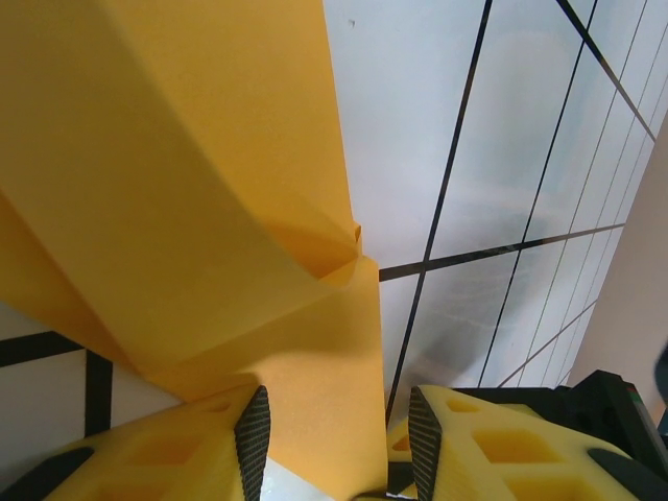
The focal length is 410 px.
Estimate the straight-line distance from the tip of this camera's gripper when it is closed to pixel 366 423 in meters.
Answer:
0.029

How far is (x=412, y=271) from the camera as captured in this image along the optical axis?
132 millimetres

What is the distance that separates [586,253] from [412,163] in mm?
321

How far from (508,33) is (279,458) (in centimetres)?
14.4

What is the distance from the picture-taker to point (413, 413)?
0.302ft

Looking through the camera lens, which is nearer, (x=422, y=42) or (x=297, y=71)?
(x=297, y=71)

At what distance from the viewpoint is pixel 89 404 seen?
2.58 inches

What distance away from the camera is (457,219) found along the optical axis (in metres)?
0.145

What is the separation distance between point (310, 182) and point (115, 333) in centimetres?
4.5

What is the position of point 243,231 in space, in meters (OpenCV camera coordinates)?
(-0.016, -0.004, 0.074)

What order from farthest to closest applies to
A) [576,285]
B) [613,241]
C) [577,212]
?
[613,241] → [576,285] → [577,212]

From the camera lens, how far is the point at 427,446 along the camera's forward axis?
0.262 feet

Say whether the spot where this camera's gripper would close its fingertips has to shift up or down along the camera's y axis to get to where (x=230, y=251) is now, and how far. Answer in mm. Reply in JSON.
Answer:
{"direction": "up", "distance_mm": 35}

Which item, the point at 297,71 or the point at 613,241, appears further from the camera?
the point at 613,241

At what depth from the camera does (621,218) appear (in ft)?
1.519

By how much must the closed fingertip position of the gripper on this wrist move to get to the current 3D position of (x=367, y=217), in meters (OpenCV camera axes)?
(0.008, -0.043, 0.012)

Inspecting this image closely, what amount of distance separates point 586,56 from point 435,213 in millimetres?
137

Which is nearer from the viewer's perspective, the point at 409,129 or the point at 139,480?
the point at 139,480

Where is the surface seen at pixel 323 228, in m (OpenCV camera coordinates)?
(-0.002, -0.006, 0.092)

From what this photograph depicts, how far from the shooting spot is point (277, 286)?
0.082 m

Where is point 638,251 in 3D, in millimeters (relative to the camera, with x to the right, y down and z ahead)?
(419, -3, 559)

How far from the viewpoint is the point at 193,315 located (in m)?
0.073

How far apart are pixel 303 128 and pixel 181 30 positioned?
0.091ft

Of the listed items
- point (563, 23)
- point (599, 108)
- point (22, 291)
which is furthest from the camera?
point (599, 108)

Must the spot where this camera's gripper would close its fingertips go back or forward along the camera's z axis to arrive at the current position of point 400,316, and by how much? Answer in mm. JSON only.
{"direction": "forward", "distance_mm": 42}

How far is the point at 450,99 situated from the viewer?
11.7 cm

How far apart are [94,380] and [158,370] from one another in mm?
10
